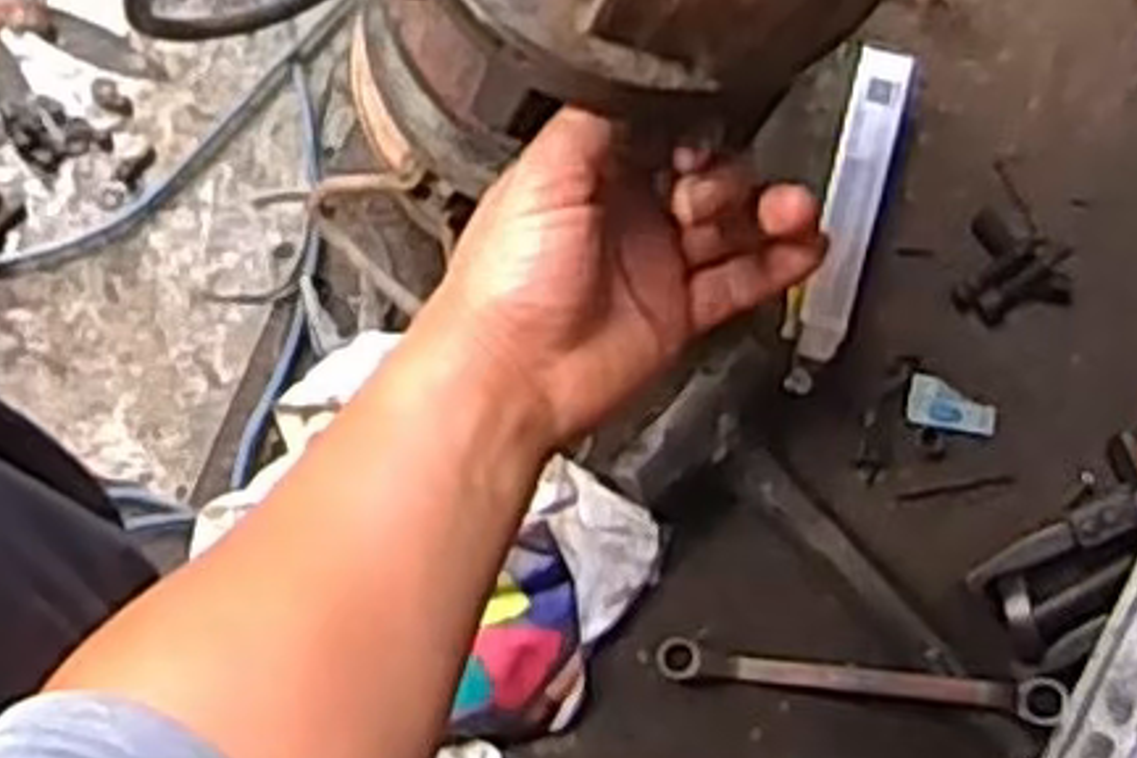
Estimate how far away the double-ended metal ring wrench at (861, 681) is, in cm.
88.0
